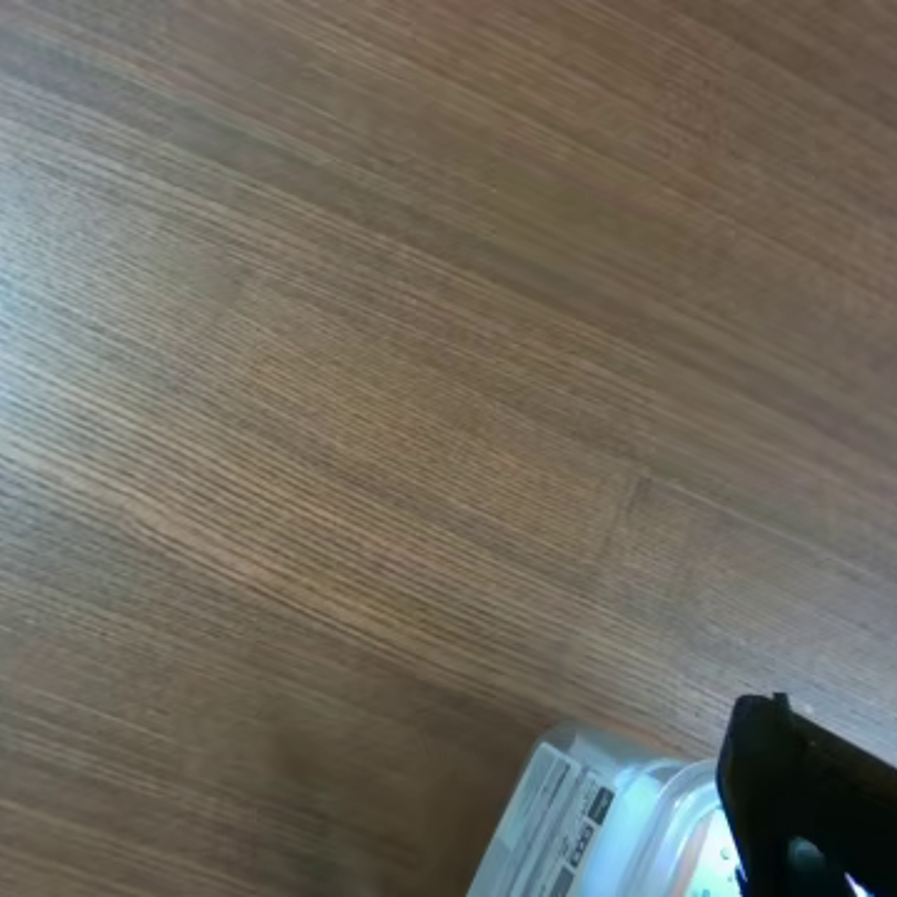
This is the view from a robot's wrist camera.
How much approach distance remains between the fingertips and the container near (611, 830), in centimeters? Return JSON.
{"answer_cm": 7.7}
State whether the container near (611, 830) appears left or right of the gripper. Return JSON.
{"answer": "right"}
